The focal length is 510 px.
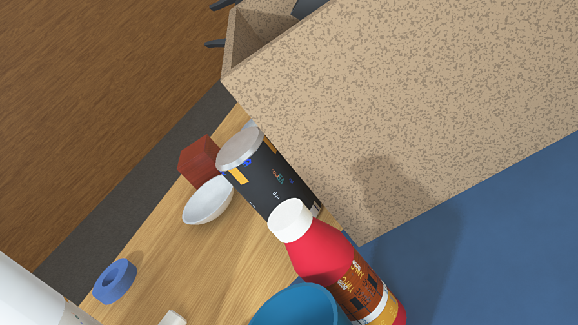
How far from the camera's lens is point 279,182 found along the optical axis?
0.544 m

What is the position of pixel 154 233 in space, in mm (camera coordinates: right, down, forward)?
(-214, 112, 808)

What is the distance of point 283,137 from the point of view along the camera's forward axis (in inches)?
17.06

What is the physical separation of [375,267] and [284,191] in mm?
133

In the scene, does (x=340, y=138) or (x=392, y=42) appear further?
(x=340, y=138)

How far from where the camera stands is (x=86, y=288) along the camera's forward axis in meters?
2.710

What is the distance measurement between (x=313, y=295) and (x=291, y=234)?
0.045 meters

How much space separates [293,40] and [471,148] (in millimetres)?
189

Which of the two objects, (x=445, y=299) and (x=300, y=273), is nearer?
(x=300, y=273)

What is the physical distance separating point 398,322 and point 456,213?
119mm

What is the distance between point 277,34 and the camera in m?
0.579

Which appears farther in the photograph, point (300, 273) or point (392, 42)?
point (392, 42)

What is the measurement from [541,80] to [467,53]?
0.072m

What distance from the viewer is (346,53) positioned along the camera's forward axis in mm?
397

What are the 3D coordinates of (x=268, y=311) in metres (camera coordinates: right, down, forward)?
(-0.015, 0.105, 0.358)

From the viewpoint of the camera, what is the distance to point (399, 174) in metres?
0.462

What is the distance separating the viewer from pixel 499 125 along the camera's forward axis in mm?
440

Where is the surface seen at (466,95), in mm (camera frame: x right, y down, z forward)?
(147, -56, 423)

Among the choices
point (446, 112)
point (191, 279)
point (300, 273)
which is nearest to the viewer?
point (300, 273)

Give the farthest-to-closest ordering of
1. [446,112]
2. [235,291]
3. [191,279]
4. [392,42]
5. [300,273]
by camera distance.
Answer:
1. [191,279]
2. [235,291]
3. [446,112]
4. [392,42]
5. [300,273]

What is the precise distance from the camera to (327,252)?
14.09 inches

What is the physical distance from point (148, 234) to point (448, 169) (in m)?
0.527

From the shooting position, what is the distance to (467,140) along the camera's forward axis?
1.466 feet
